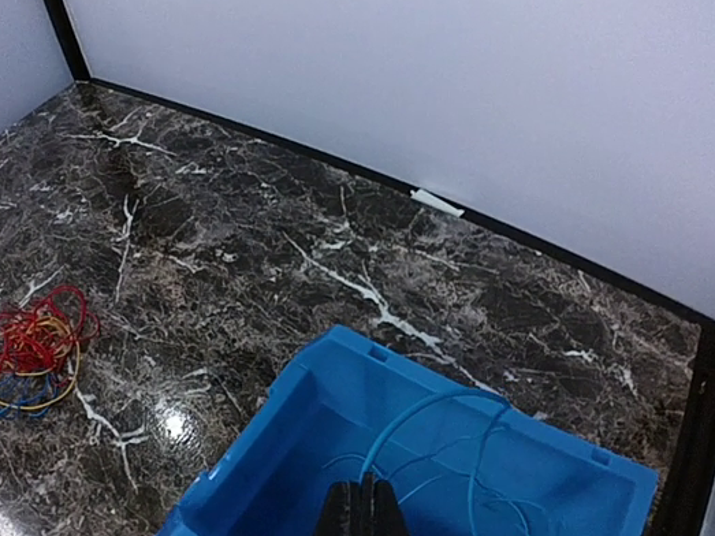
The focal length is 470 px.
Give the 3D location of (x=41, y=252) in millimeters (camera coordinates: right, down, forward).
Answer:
(-383, -18, 481)

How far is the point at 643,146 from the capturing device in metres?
0.342

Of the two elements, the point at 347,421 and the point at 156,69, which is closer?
the point at 347,421

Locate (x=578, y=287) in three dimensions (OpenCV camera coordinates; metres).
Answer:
(0.211, 0.019, 0.414)

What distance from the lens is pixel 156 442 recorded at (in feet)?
1.107

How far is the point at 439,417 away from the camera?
0.261 meters

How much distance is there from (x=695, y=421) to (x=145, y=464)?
470 millimetres

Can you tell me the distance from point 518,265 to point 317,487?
0.896 feet

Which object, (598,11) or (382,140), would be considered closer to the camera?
(598,11)

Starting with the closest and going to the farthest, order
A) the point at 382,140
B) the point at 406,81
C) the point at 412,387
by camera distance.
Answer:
1. the point at 412,387
2. the point at 406,81
3. the point at 382,140

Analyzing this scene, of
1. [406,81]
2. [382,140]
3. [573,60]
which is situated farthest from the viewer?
[382,140]

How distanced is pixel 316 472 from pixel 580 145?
0.352 metres

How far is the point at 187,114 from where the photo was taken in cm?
64.9

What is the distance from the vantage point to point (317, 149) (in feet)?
1.948

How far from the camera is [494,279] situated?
1.400 feet

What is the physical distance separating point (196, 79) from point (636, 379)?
0.679 m

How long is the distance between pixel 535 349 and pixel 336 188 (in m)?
0.274

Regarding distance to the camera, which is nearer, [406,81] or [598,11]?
[598,11]

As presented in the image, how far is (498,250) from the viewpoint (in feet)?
1.467

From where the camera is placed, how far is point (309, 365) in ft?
1.019

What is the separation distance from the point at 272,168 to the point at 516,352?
0.345 metres

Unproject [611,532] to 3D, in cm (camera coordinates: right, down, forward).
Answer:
(13.0, 13.5, 18.9)

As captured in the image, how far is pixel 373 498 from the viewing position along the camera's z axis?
83mm
